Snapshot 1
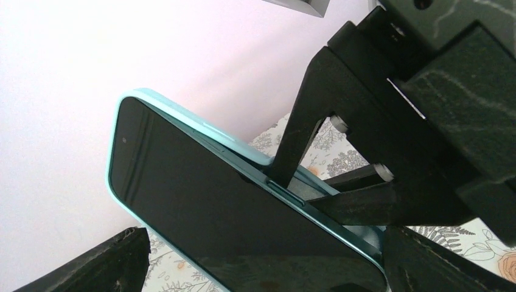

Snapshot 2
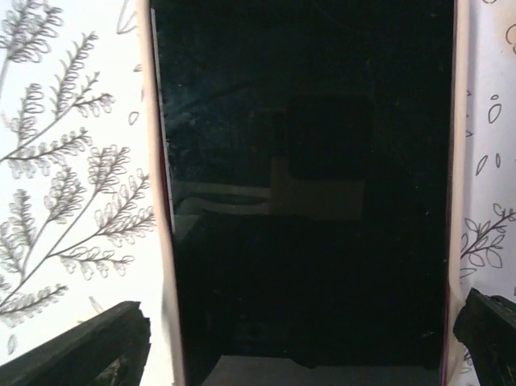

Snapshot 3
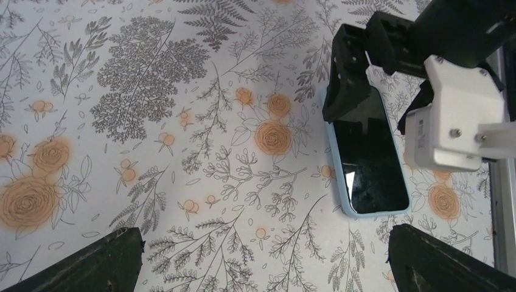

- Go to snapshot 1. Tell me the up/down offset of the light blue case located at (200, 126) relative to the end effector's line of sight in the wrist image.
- Up: 28 mm
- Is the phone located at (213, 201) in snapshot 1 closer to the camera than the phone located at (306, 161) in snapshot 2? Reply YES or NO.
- NO
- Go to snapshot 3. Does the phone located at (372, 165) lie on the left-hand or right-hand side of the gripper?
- Right
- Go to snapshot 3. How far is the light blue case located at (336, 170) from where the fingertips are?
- 192 mm
